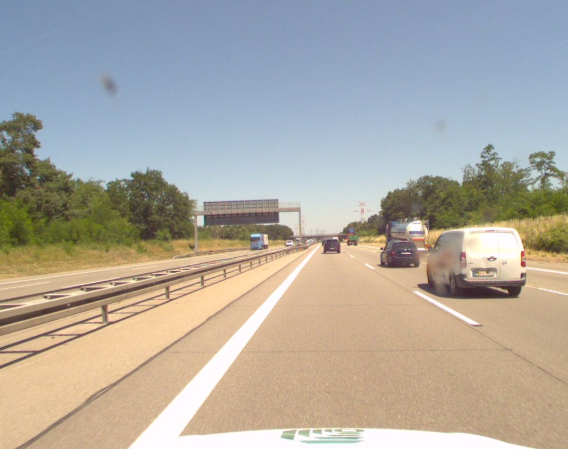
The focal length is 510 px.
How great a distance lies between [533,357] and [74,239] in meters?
59.9

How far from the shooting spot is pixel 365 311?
35.2ft

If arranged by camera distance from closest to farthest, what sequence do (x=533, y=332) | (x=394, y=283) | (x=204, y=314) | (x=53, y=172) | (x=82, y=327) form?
(x=533, y=332) < (x=82, y=327) < (x=204, y=314) < (x=394, y=283) < (x=53, y=172)

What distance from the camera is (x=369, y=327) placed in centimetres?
876

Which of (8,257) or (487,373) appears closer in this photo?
(487,373)

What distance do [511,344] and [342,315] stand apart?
376 centimetres

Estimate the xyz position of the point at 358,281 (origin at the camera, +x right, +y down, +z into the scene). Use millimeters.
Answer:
(2813, 2098, 18797)

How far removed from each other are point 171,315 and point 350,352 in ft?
17.0

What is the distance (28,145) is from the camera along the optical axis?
61.6 meters

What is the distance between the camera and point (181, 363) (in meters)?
6.52

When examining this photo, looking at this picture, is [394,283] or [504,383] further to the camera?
[394,283]

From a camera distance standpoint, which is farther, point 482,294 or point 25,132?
point 25,132

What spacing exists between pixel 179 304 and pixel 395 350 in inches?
283

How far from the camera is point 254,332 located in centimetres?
872

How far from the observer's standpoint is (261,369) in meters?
6.12

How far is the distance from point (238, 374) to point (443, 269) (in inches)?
383

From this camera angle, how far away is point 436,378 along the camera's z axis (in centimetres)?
550

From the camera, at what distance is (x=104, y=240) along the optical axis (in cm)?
6594

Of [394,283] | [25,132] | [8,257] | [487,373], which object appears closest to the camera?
[487,373]

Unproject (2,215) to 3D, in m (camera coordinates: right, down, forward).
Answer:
(-25.47, -0.73, 48.55)

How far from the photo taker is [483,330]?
8.19m

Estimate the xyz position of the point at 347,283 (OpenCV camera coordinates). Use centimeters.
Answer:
(229, 207, 1793)

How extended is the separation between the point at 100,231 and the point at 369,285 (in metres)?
53.8
